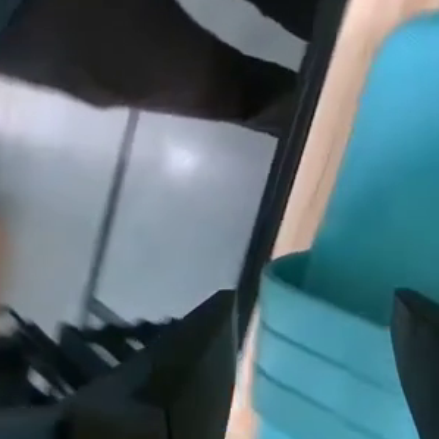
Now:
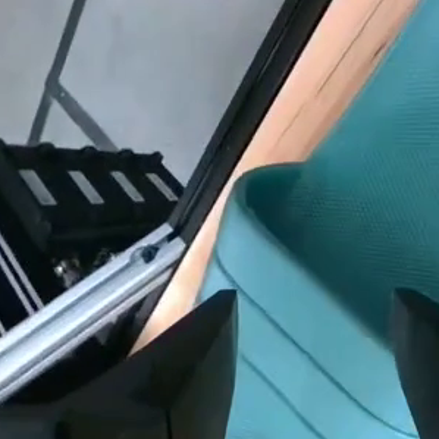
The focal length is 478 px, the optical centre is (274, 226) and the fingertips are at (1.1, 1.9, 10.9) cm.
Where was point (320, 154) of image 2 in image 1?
[319, 235]
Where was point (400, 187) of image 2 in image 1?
[375, 240]
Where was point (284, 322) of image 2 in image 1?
[316, 346]
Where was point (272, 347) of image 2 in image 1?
[310, 370]
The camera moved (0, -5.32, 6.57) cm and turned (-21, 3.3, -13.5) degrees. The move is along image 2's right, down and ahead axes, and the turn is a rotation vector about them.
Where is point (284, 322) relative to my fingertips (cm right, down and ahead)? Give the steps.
Same point in image 1: (316, 346)
Lens distortion: small
Without the rotation = (316, 346) rotated by (21, -3.3, 13.5) degrees = (280, 173)
Parallax in y = 173 − 322 = -149 px
Pixels from centre = 173 − 226 = -53 px
Depth = (focal length × move down − pixels from centre × move ahead) ÷ parallax = (478 × (-5.32) − (-53) × 6.57) ÷ (-149) = (-2542.96 − (-348.21)) ÷ (-149) = -2194.75 ÷ (-149) = 14.7 cm
Right of the camera = (x − centre x) × depth ÷ focal length = (284 − 274) × 14.7 ÷ 478 = 0.3 cm
Down from the camera = (y − centre y) × depth ÷ focal length = (322 − 226) × 14.7 ÷ 478 = 3.0 cm
Offset = (right, down, depth) − fingertips = (0.3, 3.0, 14.7) − (1.1, 1.9, 10.9) = (-0.8, 1.1, 3.8) cm
Would closing now pinch that exact spot? no
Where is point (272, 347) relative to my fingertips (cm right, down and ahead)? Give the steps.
Same point in image 1: (310, 370)
Lens distortion: small
Without the rotation = (310, 370) rotated by (21, -3.3, 13.5) degrees = (269, 193)
Parallax in y = 193 − 347 = -154 px
Pixels from centre = 193 − 226 = -33 px
Depth = (focal length × move down − pixels from centre × move ahead) ÷ parallax = (478 × (-5.32) − (-33) × 6.57) ÷ (-154) = (-2542.96 − (-216.81)) ÷ (-154) = -2326.15 ÷ (-154) = 15.1 cm
Right of the camera = (x − centre x) × depth ÷ focal length = (272 − 274) × 15.1 ÷ 478 = -0.1 cm
Down from the camera = (y − centre y) × depth ÷ focal length = (347 − 226) × 15.1 ÷ 478 = 3.8 cm
Offset = (right, down, depth) − fingertips = (-0.1, 3.8, 15.1) − (1.1, 1.9, 10.9) = (-1.2, 1.9, 4.2) cm
Would closing now pinch that exact spot? no
